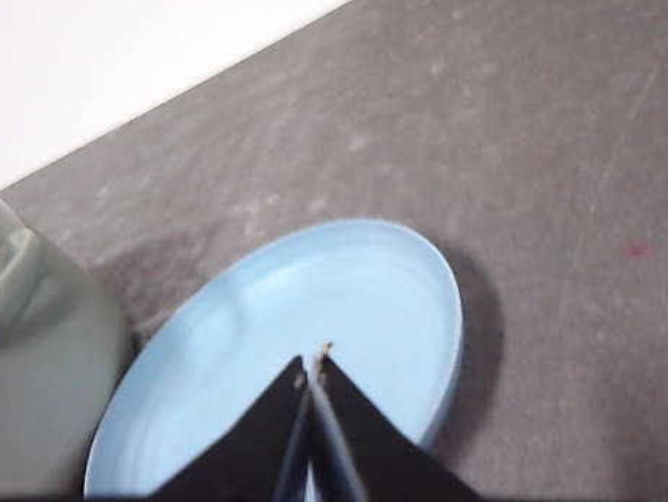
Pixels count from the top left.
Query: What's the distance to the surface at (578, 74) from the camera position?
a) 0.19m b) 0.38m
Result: b
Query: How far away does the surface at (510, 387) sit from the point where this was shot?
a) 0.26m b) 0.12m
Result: a
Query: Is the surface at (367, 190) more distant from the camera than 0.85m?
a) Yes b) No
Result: b
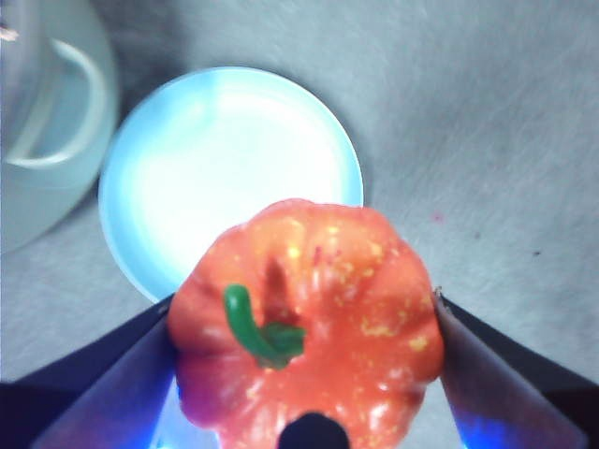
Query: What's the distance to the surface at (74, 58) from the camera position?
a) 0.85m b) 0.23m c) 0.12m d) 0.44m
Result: b
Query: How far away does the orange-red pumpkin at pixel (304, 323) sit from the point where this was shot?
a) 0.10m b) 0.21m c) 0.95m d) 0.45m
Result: a
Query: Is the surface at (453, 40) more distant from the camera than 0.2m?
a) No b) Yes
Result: b
